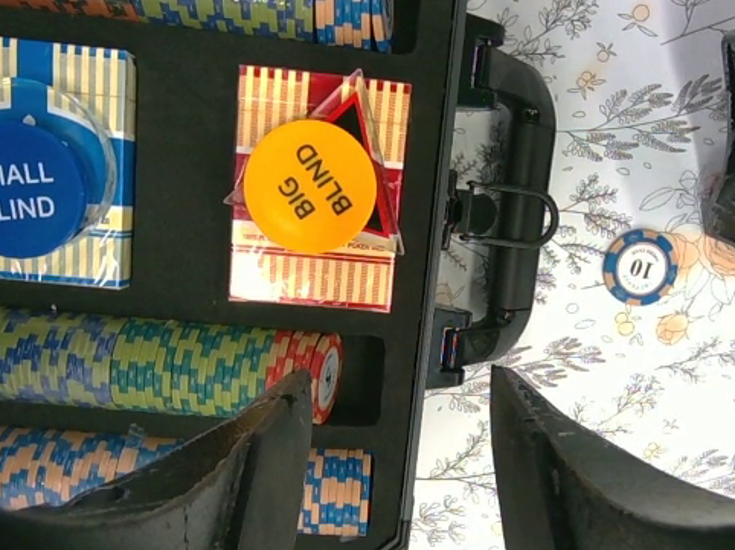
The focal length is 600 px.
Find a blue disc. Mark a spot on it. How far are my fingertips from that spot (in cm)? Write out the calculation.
Where the fingertips would meet: pixel (398, 385), depth ≈ 14.9 cm
Blue disc: pixel (12, 179), depth ≈ 21.1 cm
Ahead = object depth − fingertip depth = 21.1 − 14.9 = 6.2 cm
Right of the fingertips ≈ -13.9 cm
Down from the fingertips ≈ -6.5 cm
Distance = √(ahead² + right² + down²) = √(6.2² + (-13.9)² + (-6.5)²) = 16.5 cm
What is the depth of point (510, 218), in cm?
28.1
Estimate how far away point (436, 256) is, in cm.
25.1
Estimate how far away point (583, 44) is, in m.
0.294
